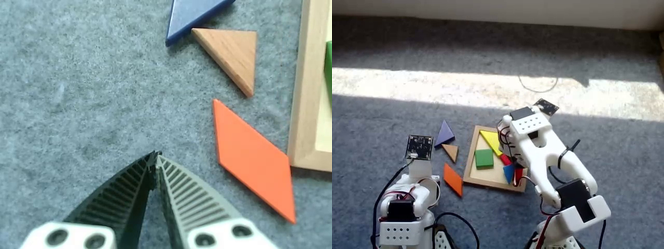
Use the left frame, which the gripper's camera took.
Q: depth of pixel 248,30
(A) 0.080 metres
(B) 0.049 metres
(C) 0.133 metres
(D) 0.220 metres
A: C
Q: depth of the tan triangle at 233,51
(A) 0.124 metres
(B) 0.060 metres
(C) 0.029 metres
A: A
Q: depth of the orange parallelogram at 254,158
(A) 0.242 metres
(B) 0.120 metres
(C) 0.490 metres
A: B
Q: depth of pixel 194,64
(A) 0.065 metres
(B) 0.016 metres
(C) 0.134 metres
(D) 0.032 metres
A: C
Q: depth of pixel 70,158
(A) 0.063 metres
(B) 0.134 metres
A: B
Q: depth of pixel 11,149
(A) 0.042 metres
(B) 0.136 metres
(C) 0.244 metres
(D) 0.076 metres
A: B
